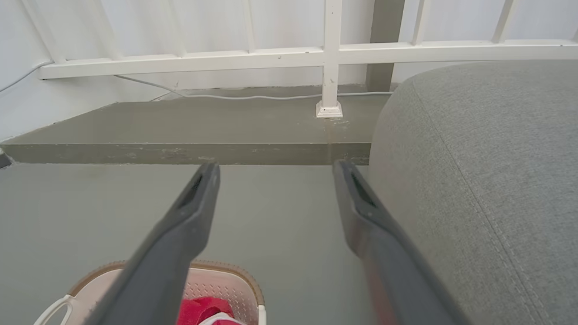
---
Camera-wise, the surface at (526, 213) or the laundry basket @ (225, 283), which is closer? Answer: The surface at (526, 213)
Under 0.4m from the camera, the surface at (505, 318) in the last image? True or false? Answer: True
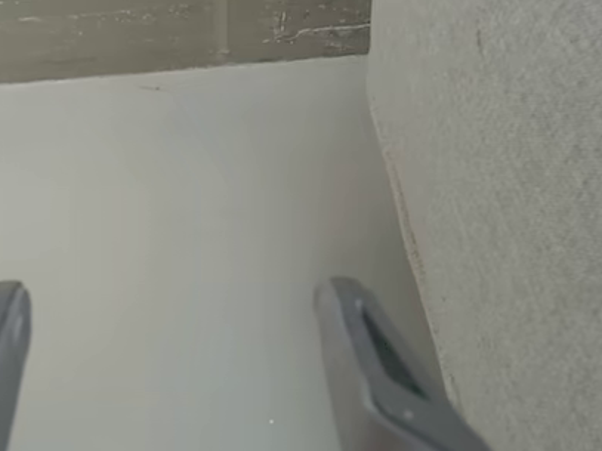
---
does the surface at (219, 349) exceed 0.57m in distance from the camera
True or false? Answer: False
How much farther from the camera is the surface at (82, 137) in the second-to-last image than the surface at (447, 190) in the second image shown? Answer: 0.549m
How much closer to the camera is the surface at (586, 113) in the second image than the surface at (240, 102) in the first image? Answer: 0.736m
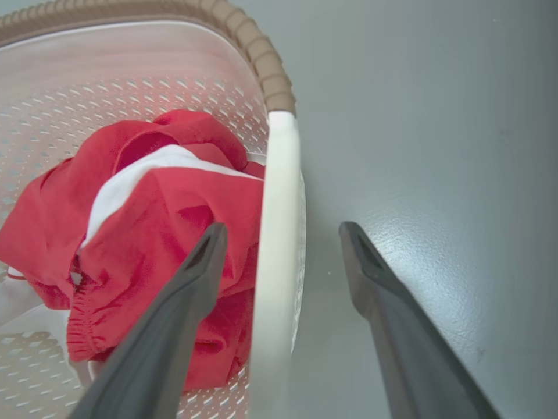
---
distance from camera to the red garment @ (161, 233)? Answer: 0.136m
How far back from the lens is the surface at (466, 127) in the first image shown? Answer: 0.322m
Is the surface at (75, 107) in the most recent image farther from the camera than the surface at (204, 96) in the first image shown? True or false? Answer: False
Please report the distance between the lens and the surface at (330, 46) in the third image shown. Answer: 0.253m
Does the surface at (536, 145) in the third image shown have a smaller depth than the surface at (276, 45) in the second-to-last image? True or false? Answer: True
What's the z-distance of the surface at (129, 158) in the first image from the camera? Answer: 0.798m
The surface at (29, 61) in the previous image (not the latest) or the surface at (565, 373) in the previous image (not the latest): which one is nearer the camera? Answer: The surface at (565, 373) in the previous image (not the latest)
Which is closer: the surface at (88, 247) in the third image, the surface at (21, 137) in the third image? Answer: The surface at (88, 247) in the third image
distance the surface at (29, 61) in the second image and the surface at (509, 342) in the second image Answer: 0.423m
